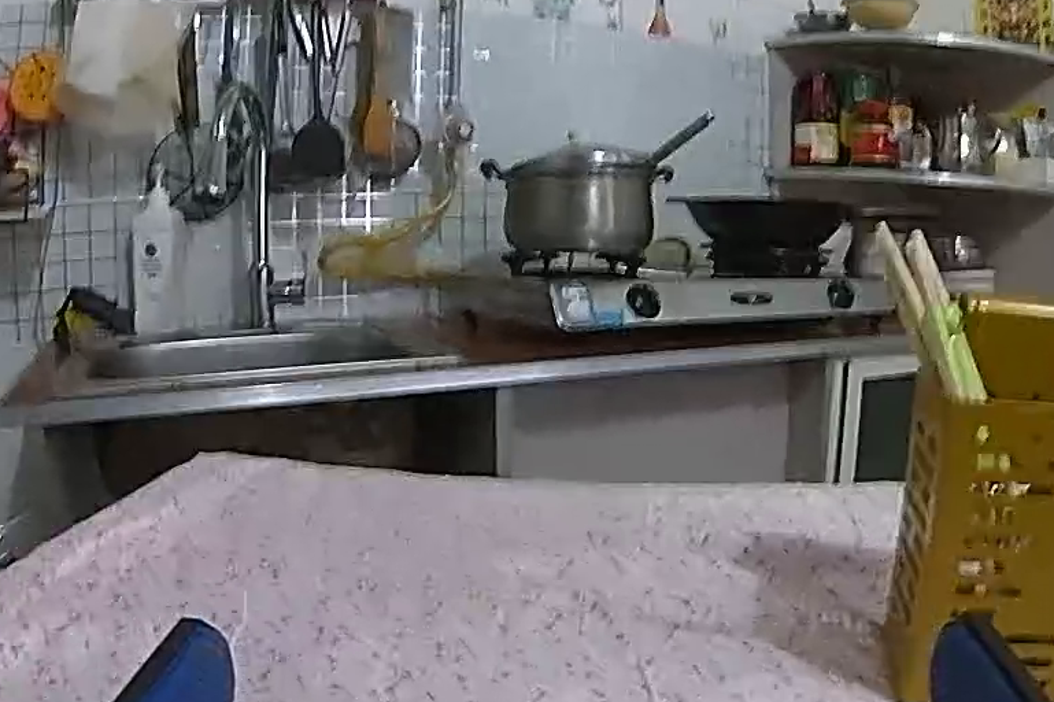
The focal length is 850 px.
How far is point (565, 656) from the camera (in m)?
0.357
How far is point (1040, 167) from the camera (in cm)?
173.3
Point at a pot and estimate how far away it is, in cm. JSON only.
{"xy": [573, 199], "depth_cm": 128.5}
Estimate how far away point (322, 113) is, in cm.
130.4
